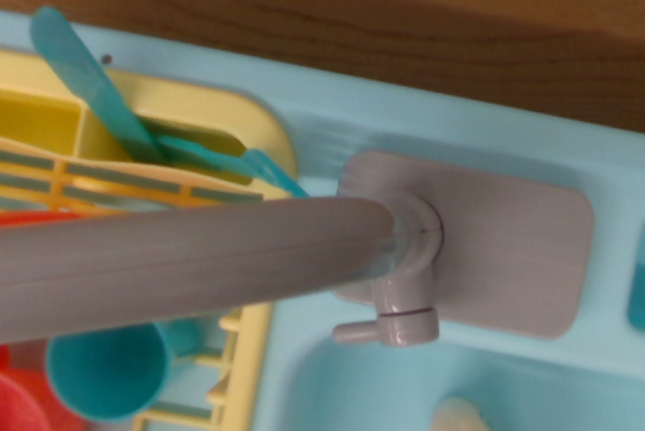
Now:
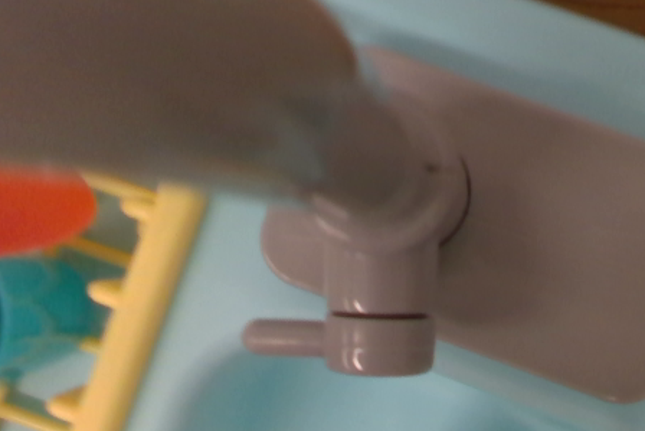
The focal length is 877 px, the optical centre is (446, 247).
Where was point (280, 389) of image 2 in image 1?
[335, 369]
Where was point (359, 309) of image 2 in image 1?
[395, 310]
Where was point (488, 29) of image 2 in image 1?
[437, 125]
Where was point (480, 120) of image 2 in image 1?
[442, 187]
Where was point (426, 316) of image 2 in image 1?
[432, 308]
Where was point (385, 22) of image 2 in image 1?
[373, 130]
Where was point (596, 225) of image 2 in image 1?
[520, 238]
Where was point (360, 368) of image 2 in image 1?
[401, 342]
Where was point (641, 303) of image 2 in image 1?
[552, 279]
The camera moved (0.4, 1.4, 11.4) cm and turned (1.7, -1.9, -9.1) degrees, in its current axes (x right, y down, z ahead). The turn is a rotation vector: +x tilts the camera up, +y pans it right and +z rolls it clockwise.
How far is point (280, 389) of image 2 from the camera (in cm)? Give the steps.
Same point in image 1: (335, 369)
Lens distortion: small
Corrected for the turn = (335, 369) rotated by (-1.7, 1.9, 9.1) degrees = (344, 378)
Parallax in x = 344 - 280 = 64 px
Pixels from centre = 344 - 446 = -102 px
Depth = (focal length × move right - pixels from centre × move ahead) / parallax = (877 × 0.4 - (-102) × 11.4) / 64 = (350.8 - (-1162.8)) / 64 = 1513.6 / 64 = 23.6 cm
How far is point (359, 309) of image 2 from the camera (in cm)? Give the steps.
Same point in image 1: (395, 310)
Lens distortion: small
Corrected for the turn = (395, 310) rotated by (-1.7, 1.9, 9.1) degrees = (413, 329)
Parallax in x = 413 - 359 = 54 px
Pixels from centre = 413 - 446 = -33 px
Depth = (focal length × move right - pixels from centre × move ahead) / parallax = (877 × 0.4 - (-33) × 11.4) / 54 = (350.8 - (-376.2)) / 54 = 727 / 54 = 13.5 cm
